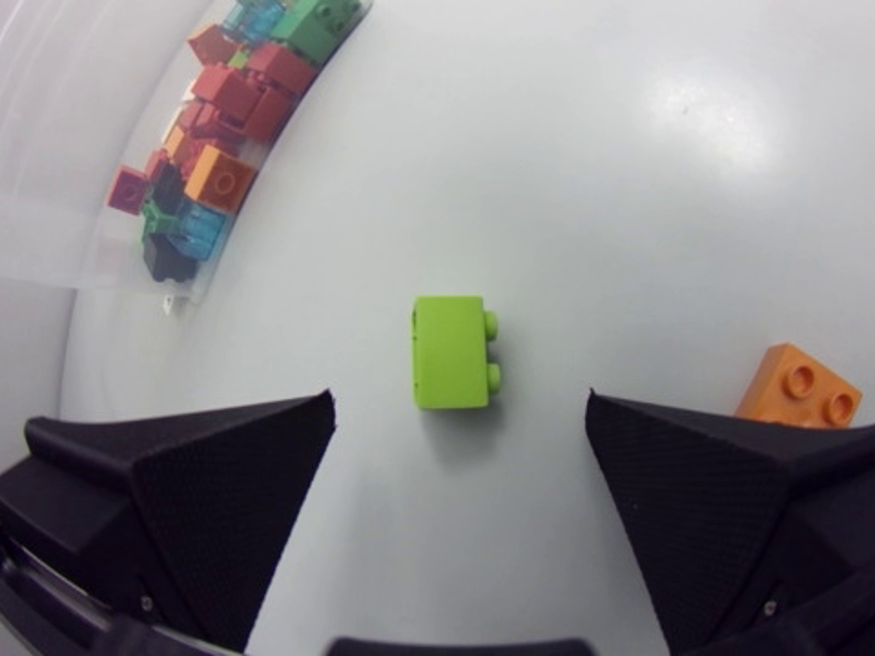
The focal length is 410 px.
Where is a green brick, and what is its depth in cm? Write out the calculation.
Location: (451, 352)
Endpoints: (455, 296), (455, 410)
Span in pixels = 410 - 296 = 114 px
True span ≈ 3.2 cm
Depth = focal length * true span / span in pixels = 410 * 3.2 / 114 = 11.5 cm
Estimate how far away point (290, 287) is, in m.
0.189
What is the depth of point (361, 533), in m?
0.149
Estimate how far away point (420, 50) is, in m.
0.183
